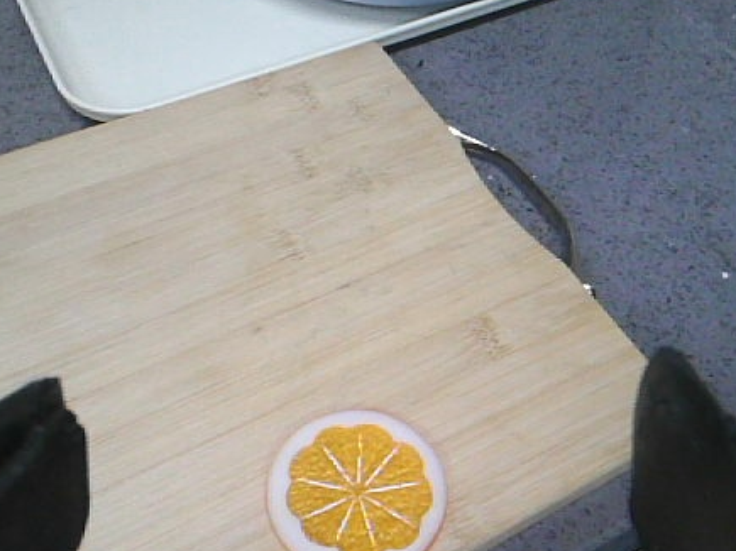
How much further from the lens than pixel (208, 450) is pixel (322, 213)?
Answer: about 0.065 m
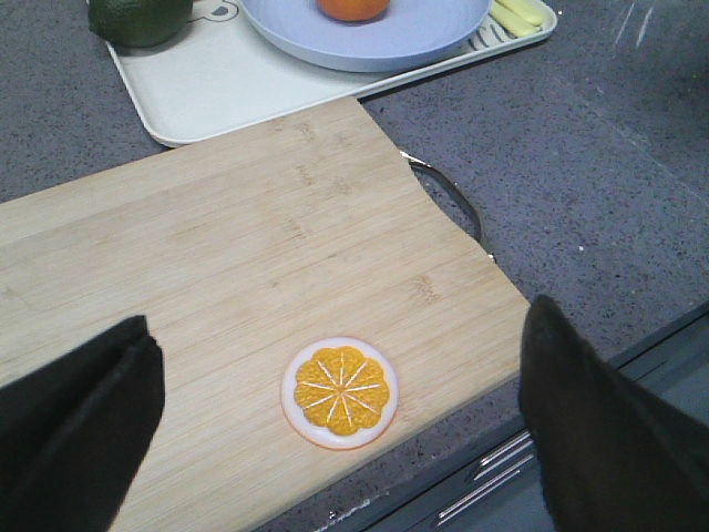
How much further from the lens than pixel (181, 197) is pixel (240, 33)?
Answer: about 0.141 m
